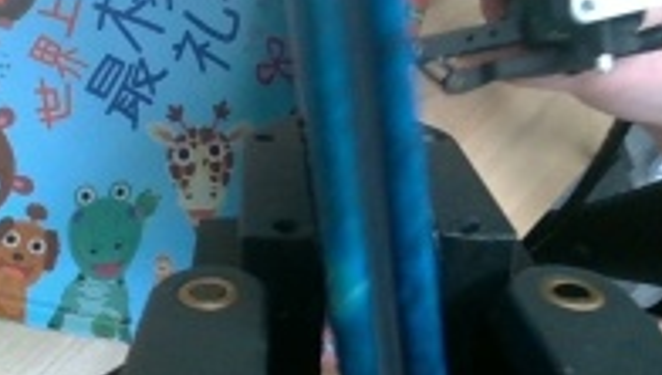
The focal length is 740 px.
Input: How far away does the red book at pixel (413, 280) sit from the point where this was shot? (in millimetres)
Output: There isn't a red book in this view.
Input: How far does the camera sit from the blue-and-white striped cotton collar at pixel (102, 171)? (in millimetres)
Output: I don't see any blue-and-white striped cotton collar in this image.
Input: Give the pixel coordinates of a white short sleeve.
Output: I can't find the white short sleeve in this picture.
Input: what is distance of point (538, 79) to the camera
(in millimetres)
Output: 349mm.
